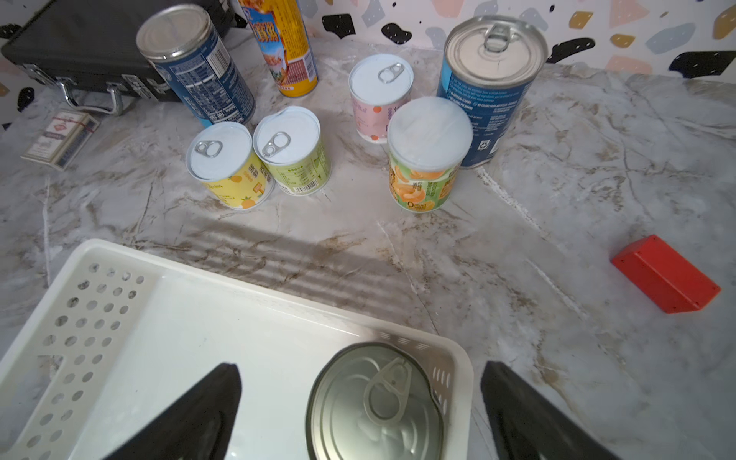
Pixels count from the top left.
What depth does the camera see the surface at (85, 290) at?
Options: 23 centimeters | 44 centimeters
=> 23 centimeters
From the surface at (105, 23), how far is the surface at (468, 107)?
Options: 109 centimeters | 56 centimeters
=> 56 centimeters
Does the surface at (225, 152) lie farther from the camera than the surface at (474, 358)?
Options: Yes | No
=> Yes
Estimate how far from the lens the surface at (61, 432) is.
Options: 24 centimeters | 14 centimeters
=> 24 centimeters
